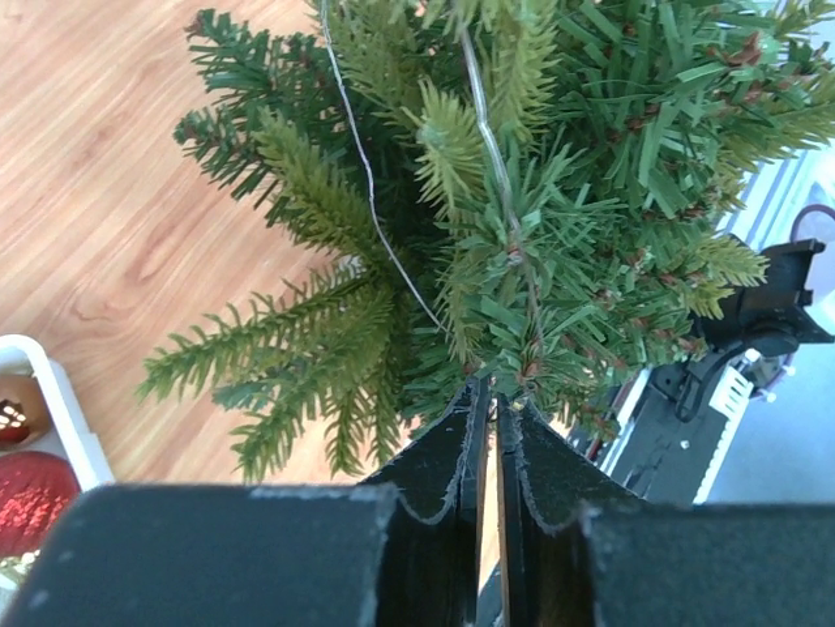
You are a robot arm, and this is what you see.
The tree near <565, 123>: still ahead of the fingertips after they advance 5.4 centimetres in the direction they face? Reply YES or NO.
NO
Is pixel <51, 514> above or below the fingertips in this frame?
In the frame, pixel <51, 514> is below the fingertips.
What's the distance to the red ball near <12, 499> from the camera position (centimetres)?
Around 30.3 centimetres.
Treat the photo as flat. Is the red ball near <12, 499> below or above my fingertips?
The red ball near <12, 499> appears below the fingertips in the photo.
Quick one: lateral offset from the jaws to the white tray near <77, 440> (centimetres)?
Best guess: 24.8 centimetres left.
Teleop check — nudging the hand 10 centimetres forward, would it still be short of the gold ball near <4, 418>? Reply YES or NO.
NO
